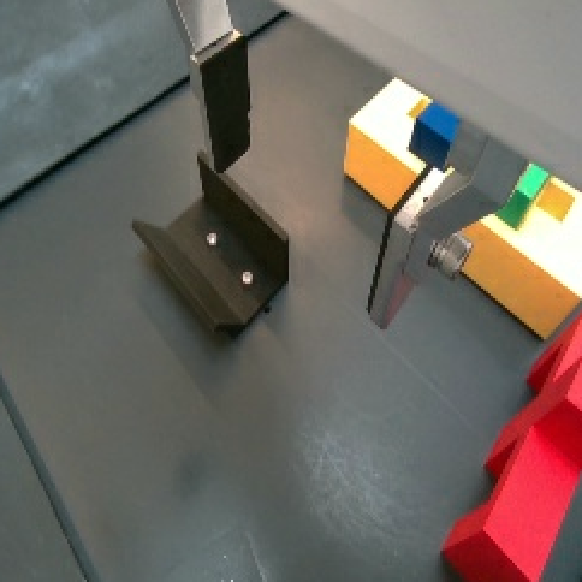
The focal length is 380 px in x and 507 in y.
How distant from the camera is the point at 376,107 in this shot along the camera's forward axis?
39.3 centimetres

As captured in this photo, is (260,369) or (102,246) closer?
(260,369)

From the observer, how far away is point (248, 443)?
0.293 meters

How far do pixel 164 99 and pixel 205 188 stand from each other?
0.163 metres

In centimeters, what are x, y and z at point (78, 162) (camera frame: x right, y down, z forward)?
(-24.7, -11.2, 42.6)

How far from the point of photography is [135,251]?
0.372 metres

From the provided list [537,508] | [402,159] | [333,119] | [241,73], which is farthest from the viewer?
[333,119]

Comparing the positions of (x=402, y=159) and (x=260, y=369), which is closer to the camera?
(x=260, y=369)

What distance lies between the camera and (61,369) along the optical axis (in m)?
0.315

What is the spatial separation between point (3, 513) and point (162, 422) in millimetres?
109

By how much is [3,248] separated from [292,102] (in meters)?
0.348

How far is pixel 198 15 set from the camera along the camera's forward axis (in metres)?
0.142

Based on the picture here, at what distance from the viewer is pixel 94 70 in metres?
0.440

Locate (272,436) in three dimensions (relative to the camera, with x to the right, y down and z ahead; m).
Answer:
(-0.014, 0.087, 0.296)

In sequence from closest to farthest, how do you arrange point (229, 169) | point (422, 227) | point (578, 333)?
point (422, 227) < point (578, 333) < point (229, 169)

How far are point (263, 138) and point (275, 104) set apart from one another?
5.1 centimetres

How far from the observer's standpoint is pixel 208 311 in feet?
0.983

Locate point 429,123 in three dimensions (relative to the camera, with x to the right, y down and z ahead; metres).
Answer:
(0.123, -0.112, 0.339)

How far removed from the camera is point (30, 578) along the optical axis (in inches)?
8.81

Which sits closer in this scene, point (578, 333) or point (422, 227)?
point (422, 227)

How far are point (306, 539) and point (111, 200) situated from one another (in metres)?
0.322

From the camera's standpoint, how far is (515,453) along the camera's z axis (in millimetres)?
232

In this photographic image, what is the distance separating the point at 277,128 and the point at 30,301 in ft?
0.986
